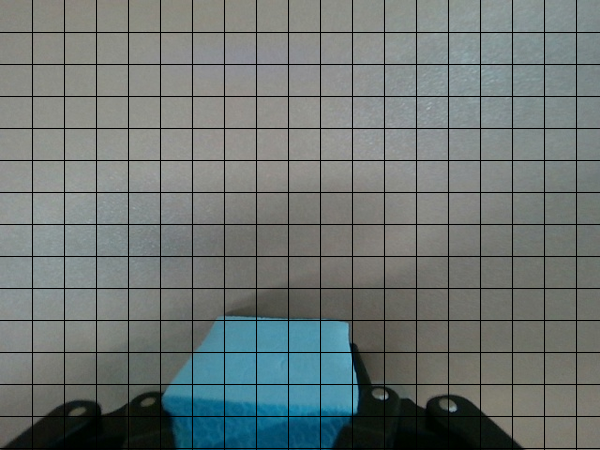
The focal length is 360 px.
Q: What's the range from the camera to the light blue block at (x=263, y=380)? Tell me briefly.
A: The camera is 4.5 inches from the light blue block at (x=263, y=380).
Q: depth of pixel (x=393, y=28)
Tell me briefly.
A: Estimated at 5.4 inches.
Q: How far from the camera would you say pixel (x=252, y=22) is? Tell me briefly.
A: 5.5 inches.
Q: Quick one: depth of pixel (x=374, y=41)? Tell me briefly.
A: It's about 5.5 inches away.
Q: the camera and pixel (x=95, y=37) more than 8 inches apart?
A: nope
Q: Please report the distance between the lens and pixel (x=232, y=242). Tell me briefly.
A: Around 6.1 inches.
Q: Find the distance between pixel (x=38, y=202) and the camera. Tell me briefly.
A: Looks like 6.1 inches.
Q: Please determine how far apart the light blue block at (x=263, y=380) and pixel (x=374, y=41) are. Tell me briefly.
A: The distance is about 5.1 inches.
